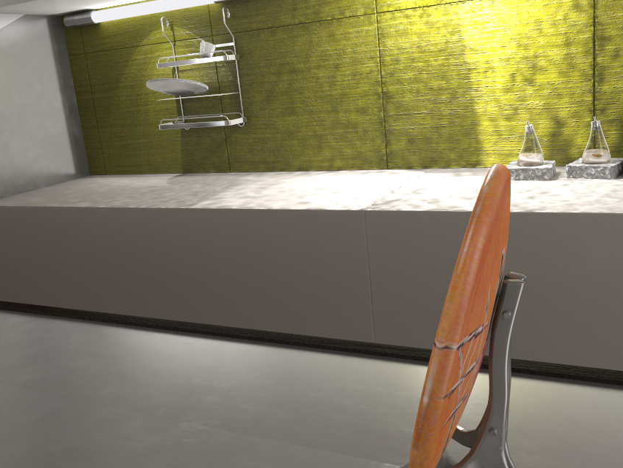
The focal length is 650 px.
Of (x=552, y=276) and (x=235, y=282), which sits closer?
(x=552, y=276)

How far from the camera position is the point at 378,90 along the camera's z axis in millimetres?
1733

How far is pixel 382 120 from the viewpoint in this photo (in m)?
1.75

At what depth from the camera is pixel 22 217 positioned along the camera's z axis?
5.95 ft

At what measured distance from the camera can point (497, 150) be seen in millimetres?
1637

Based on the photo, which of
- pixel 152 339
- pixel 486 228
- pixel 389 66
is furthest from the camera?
pixel 389 66

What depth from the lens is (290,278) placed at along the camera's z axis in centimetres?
146

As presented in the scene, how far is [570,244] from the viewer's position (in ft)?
3.84

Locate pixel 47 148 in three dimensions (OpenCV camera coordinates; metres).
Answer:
(-0.87, -0.28, 2.12)

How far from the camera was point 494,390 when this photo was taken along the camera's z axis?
14.3 inches

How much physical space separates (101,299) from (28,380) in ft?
3.94

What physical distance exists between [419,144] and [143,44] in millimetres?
951

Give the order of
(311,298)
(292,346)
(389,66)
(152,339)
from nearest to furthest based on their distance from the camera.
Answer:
(292,346)
(152,339)
(311,298)
(389,66)

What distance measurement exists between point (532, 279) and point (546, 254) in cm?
6

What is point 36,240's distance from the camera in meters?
1.81

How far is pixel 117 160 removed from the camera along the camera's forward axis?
2214 millimetres

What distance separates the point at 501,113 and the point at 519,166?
0.19 metres

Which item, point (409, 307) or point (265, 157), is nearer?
point (409, 307)

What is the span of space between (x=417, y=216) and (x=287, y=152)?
2.35 ft

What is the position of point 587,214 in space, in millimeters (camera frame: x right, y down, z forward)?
(486, -35, 1142)

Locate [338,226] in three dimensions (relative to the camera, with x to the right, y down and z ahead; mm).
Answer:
(56, -16, 1372)

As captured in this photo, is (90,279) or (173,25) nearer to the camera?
(90,279)

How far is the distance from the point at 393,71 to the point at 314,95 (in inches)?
9.5
